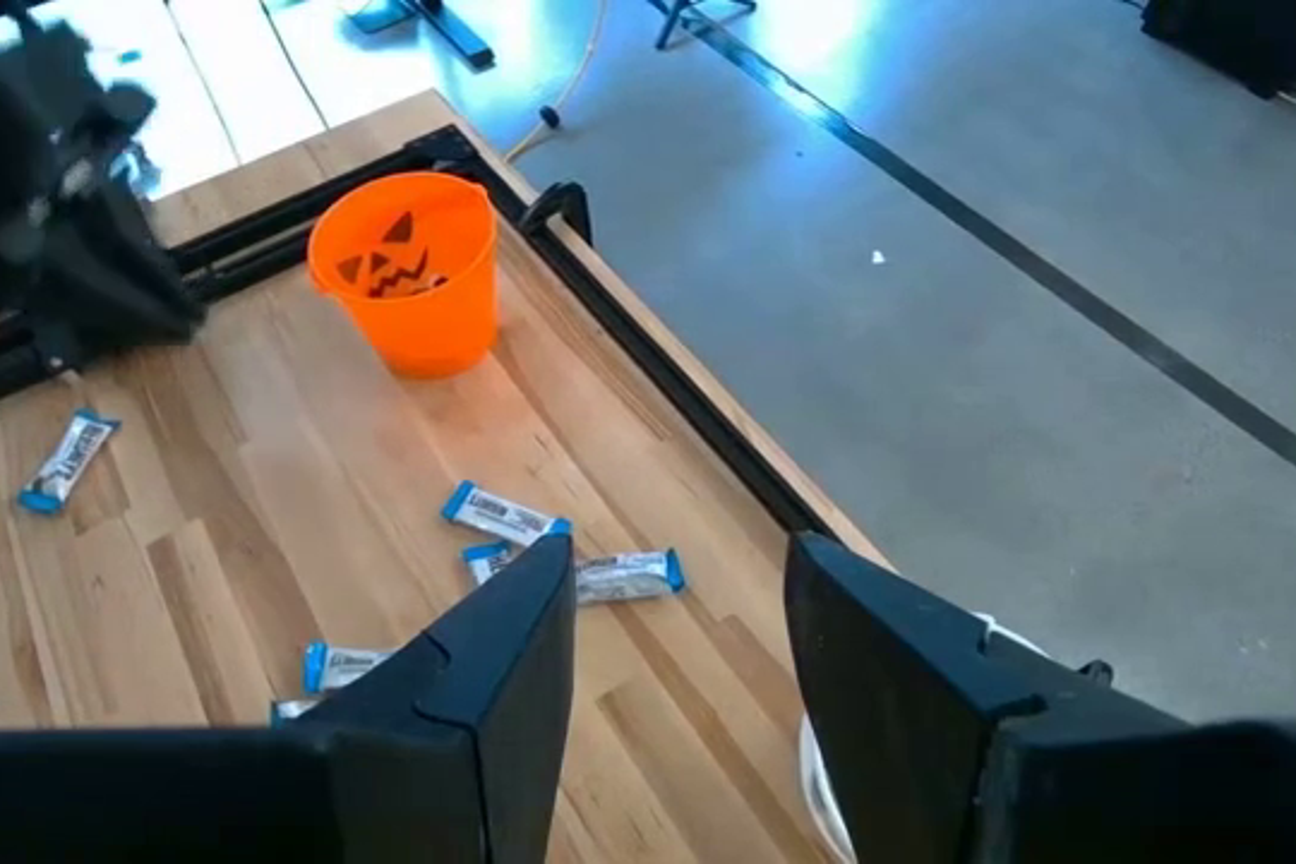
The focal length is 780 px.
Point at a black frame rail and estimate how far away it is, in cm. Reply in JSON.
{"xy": [3, 358], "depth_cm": 67.8}
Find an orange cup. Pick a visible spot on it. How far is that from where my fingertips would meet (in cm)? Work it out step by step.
Where the fingertips would meet: pixel (694, 564), depth ≈ 10.9 cm
Orange cup: pixel (402, 238), depth ≈ 68.4 cm
Ahead = object depth - fingertip depth = 68.4 - 10.9 = 57.5 cm
Right of the fingertips ≈ -20.1 cm
Down from the fingertips ≈ -18.8 cm
Distance = √(ahead² + right² + down²) = √(57.5² + (-20.1)² + (-18.8)²) = 63.7 cm
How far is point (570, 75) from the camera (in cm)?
242.9
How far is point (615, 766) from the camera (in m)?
0.493
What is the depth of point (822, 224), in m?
2.008
